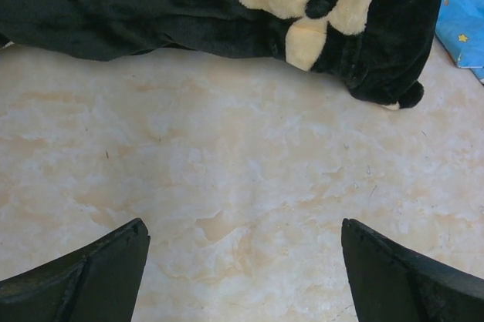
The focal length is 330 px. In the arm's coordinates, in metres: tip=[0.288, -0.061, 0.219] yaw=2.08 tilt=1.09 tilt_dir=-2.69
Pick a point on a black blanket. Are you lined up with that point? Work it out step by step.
Black blanket: at (360, 40)
Going straight down, the gripper lands at: (219, 245)
Gap right in the image ~ 0.124 m
Gap up in the image ~ 0.189 m
Image right, in the arm's axes = (cos(yaw), sin(yaw)) = (cos(2.08), sin(2.08)) = (-0.487, 0.873)
Image up, in the arm's axes = (-sin(yaw), cos(yaw)) = (-0.873, -0.487)
Move = gap right * image right + gap up * image up = 0.124 * (-0.487, 0.873) + 0.189 * (-0.873, -0.487) = (-0.225, 0.016) m
Goal = tip + move = (0.288, -0.061) + (-0.225, 0.016) = (0.063, -0.045) m
Length of the move = sqrt((-0.225)**2 + 0.016**2) = 0.226 m
Lined up (within 0.02 m)? 0.226 >= 0.02, so no
